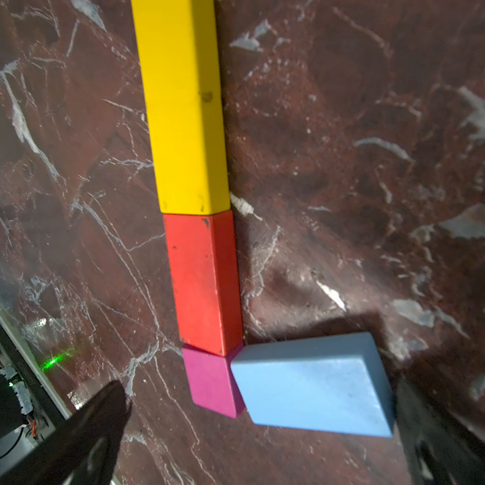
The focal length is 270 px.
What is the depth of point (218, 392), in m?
0.131
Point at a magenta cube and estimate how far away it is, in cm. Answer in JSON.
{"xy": [210, 384], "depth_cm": 13.2}
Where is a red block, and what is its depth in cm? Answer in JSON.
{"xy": [204, 277], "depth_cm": 11.8}
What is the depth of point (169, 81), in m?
0.103
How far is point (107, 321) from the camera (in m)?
0.203
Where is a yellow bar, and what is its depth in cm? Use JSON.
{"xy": [185, 109], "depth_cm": 10.2}
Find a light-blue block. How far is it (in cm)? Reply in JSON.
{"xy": [313, 382], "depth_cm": 10.1}
